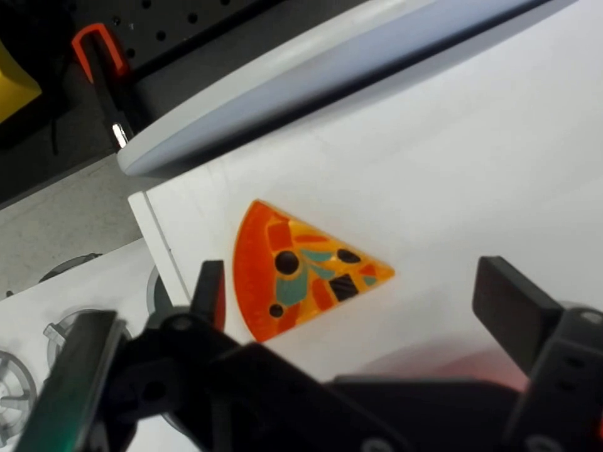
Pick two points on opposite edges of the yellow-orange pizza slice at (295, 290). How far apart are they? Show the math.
True size ≈ 5.5 cm
Edge pixels: (272, 336), (325, 233)
Size in the image = sqrt((325 - 272)^2 + (336 - 233)^2) = 116 px
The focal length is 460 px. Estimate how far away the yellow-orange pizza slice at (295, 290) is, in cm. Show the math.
Distance from the camera = focal length * true size / size in the image = 460 * 5.5 / 116 = 21.8 cm
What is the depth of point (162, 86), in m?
0.34
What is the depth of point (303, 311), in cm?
21.6
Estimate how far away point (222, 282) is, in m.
0.14
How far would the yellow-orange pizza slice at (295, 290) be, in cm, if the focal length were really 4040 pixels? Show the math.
Distance from the camera = focal length * true size / size in the image = 4040 * 5.5 / 116 = 191.6 cm
